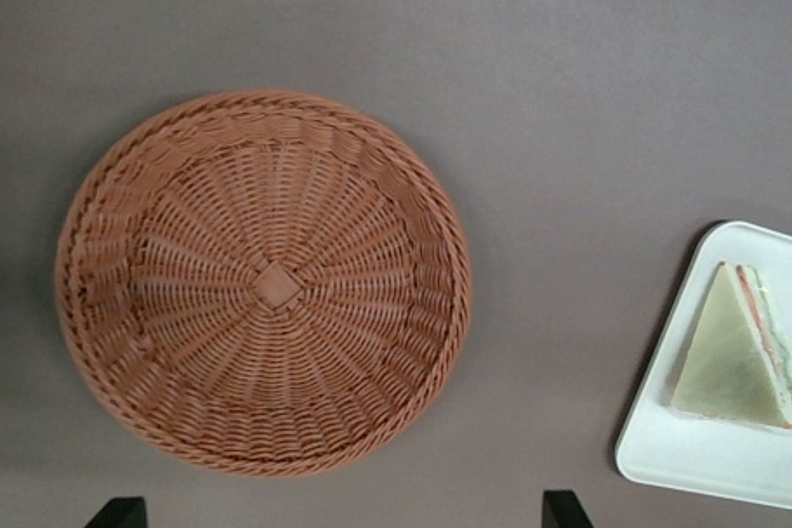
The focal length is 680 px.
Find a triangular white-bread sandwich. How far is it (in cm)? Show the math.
Location: (735, 377)
Opposite edges: (737, 420), (764, 287)
Apparent span = √((764 - 737)² + (420 - 287)²) = 136 px
Actual span ≈ 12.7 cm
Distance = focal length · actual span / apparent span = 680 · 12.7 / 136 = 63.5 cm
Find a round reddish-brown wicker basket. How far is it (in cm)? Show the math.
Location: (264, 270)
Opposite edges: (56, 283), (469, 283)
Apparent span = 469 - 56 = 413 px
Actual span ≈ 29.0 cm
Distance = focal length · actual span / apparent span = 680 · 29.0 / 413 = 47.7 cm
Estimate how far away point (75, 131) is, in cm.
48.3
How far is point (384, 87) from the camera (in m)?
0.511
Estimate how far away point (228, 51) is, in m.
0.485
